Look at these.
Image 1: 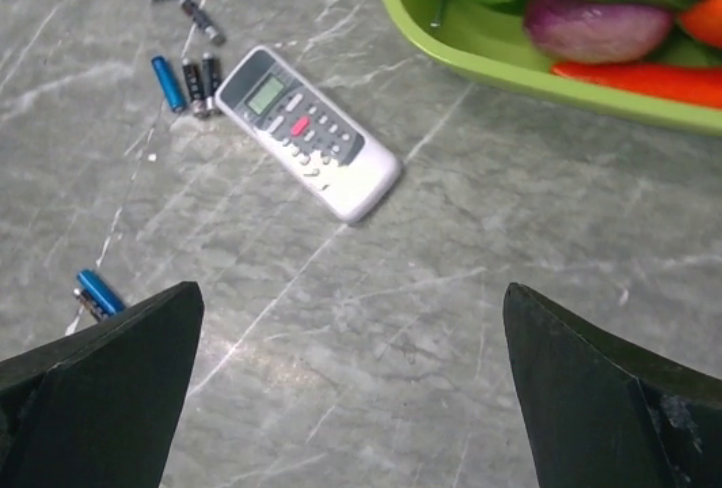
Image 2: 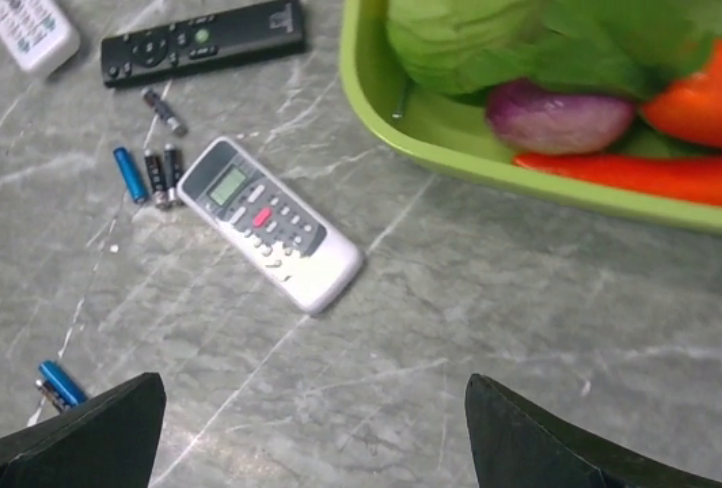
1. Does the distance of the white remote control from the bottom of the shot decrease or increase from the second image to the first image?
increase
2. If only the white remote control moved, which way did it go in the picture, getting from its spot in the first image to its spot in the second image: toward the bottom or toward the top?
toward the bottom
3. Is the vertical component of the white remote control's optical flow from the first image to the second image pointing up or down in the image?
down
